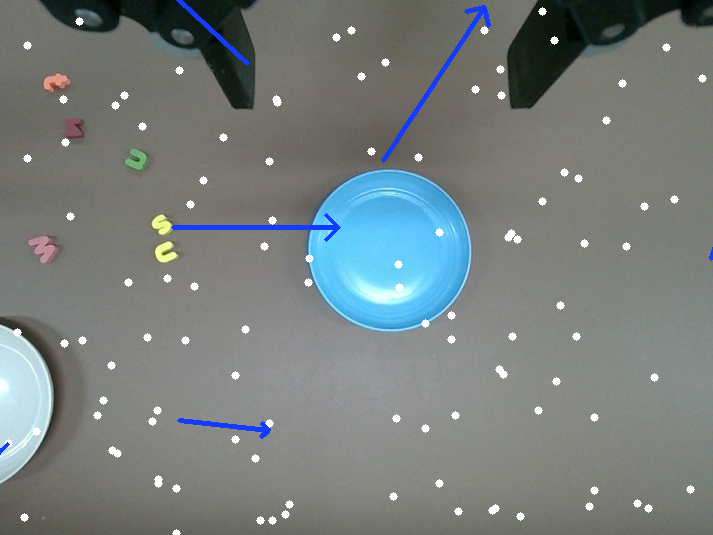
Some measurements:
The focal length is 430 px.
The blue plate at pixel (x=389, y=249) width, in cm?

approx. 19.8 cm

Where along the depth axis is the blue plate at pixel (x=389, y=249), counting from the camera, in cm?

approx. 54.3 cm

